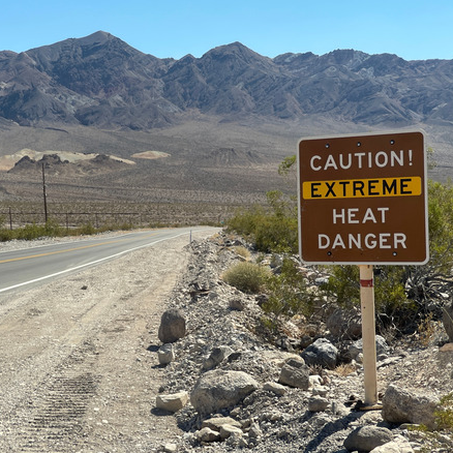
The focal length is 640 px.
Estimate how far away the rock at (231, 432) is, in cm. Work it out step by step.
Edge pixels: (219, 435), (242, 430)
True size ≈ 17.1 cm
Size in pixels = √((242 − 219)² + (435 − 430)²) = 24 px
Depth = focal length × true size ÷ size in pixels = 640 × 17.1 ÷ 24 = 456.0 cm
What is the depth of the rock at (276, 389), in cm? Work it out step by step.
Edge pixels: (264, 383), (287, 393)
True size ≈ 20.1 cm
Size in pixels = √((287 − 264)² + (393 − 383)²) = 25 px
Depth = focal length × true size ÷ size in pixels = 640 × 20.1 ÷ 25 = 514.6 cm
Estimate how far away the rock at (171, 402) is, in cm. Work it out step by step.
Edge pixels: (155, 405), (188, 400)
True size ≈ 29.8 cm
Size in pixels = √((188 − 155)² + (405 − 400)²) = 33 px
Depth = focal length × true size ÷ size in pixels = 640 × 29.8 ÷ 33 = 577.9 cm
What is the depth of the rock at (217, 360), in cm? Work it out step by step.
Edge pixels: (202, 371), (227, 346)
True size ≈ 36.3 cm
Size in pixels = √((227 − 202)² + (371 − 346)²) = 35 px
Depth = focal length × true size ÷ size in pixels = 640 × 36.3 ÷ 35 = 663.8 cm
